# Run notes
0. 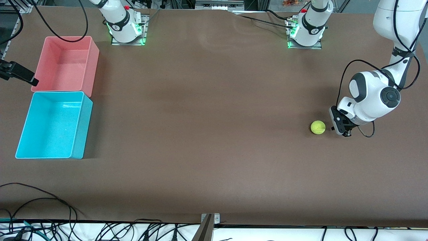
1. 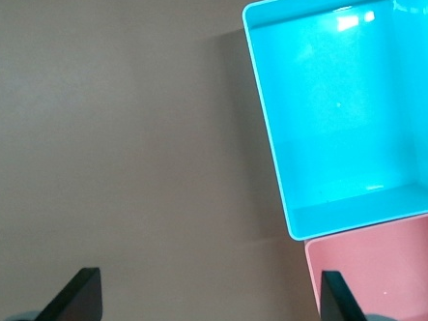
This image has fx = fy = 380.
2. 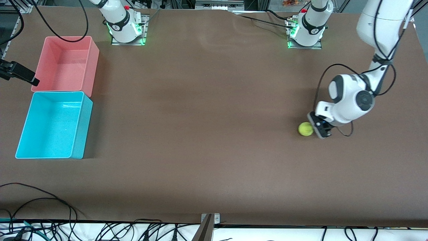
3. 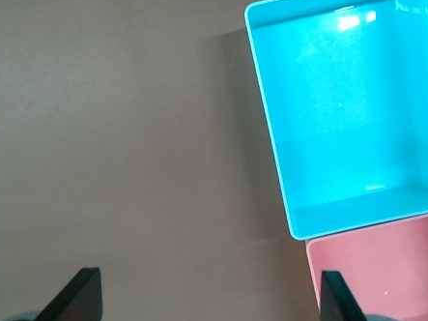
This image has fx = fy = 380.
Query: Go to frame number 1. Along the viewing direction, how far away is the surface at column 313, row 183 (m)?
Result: 0.599 metres from the camera.
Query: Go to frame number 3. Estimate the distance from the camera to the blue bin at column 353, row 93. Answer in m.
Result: Somewhere near 0.568 metres.
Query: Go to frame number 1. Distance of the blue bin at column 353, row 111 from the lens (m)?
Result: About 0.573 metres from the camera.
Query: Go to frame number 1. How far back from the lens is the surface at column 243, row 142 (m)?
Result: Around 0.595 metres.
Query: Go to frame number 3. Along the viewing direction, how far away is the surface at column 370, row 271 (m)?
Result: Roughly 0.615 metres from the viewpoint.
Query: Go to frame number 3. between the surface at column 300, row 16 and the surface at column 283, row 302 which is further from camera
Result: It's the surface at column 283, row 302.
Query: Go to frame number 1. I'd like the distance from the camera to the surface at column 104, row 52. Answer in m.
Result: Around 0.588 metres.
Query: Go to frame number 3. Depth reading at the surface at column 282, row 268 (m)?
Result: That's 0.625 metres.
